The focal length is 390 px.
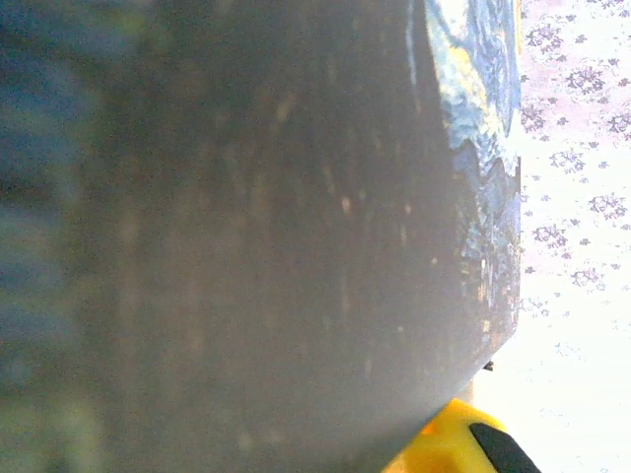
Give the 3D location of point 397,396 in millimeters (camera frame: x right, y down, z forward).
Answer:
(12, 26, 62)

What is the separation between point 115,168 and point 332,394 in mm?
37

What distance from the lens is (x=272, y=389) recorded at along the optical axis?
0.145ft

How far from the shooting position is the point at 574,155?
0.578 meters

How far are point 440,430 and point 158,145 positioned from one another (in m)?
0.058

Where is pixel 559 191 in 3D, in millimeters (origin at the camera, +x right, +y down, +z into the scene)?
(368, -70, 590)

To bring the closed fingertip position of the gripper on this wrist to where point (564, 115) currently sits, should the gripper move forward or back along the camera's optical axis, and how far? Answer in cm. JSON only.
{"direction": "forward", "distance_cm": 48.4}

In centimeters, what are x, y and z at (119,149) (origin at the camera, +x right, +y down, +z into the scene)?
(-1.8, -0.8, 3.4)

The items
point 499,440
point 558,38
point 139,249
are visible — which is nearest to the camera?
point 139,249

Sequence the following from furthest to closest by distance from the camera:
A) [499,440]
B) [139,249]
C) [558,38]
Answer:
[558,38] > [499,440] > [139,249]

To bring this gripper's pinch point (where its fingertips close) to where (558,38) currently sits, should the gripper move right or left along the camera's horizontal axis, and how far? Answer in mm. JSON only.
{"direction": "right", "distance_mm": 353}

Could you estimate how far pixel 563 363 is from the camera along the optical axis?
1177 mm

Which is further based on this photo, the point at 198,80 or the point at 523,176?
the point at 523,176

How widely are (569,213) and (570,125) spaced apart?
0.433 feet

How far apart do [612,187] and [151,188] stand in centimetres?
69.6

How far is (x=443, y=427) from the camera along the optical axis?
2.43 inches

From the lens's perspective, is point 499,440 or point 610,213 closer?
point 499,440

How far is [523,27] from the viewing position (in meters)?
0.583

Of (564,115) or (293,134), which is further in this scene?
(564,115)

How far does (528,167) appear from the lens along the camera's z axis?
0.601 m

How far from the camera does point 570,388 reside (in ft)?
3.876

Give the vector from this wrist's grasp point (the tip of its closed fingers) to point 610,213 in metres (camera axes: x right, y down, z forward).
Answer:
(0.432, -0.070, 0.478)

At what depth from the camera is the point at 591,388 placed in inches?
45.94

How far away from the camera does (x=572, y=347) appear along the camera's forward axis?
3.797 feet

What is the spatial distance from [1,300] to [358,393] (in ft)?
0.140

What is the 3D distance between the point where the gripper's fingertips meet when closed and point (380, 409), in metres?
0.037
